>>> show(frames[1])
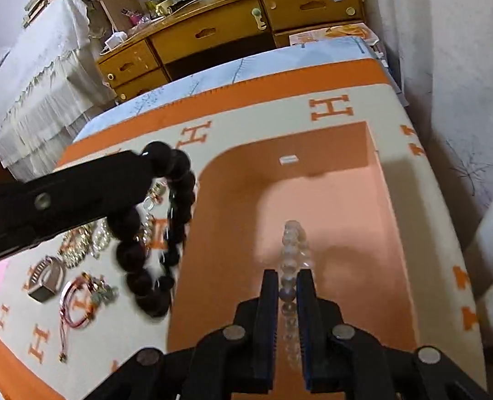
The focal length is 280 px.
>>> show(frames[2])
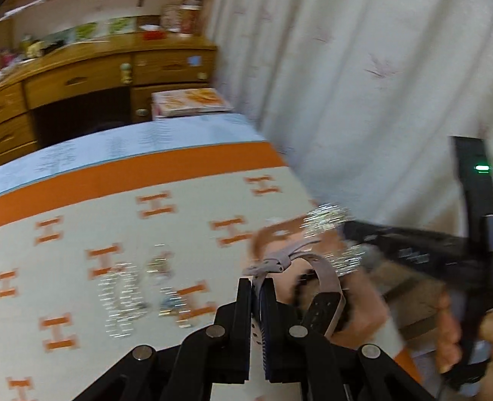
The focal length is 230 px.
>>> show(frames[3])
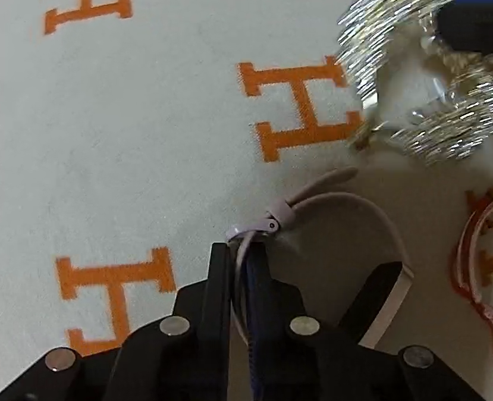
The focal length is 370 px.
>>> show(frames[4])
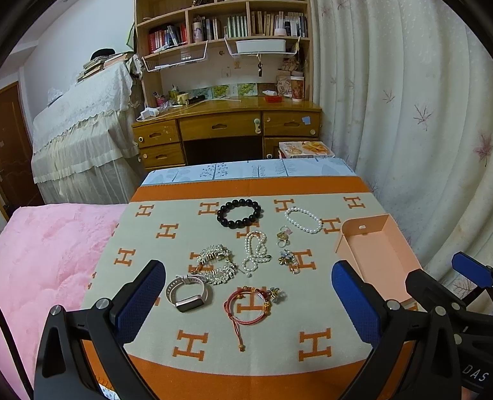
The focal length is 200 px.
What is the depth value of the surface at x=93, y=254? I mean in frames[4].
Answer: About 50.1 cm.
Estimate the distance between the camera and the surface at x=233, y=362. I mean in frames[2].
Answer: Its depth is about 6.3 cm.
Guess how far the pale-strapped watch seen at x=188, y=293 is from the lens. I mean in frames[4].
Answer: It's roughly 28.3 cm from the lens.
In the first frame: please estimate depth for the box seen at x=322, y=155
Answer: Roughly 21.4 cm.
